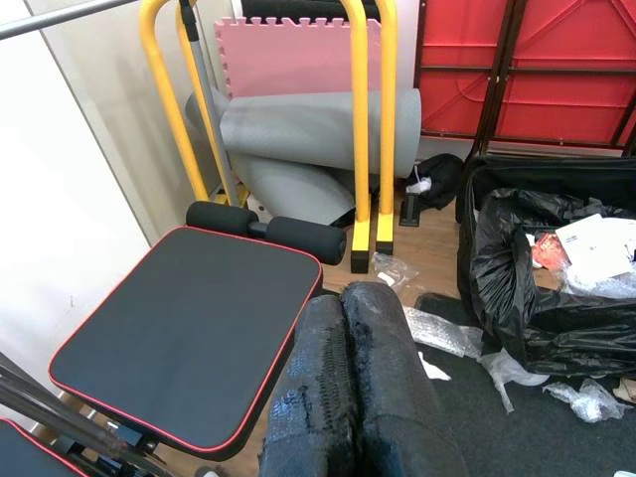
> Please estimate how far pixel (491, 126) lies from pixel (48, 74). Answer in cm.
Approximately 105.4 cm
> which one closer to camera, pixel (503, 177) or pixel (491, 126)?
Pixel (503, 177)
> Need the closer of pixel (37, 113) and pixel (314, 30) to the camera.
Pixel (37, 113)
> please estimate depth for pixel (48, 74)
Answer in cm.
Approximately 75.9 cm
> Depth to pixel (512, 462), please. Answer in cm.
Approximately 71.6 cm
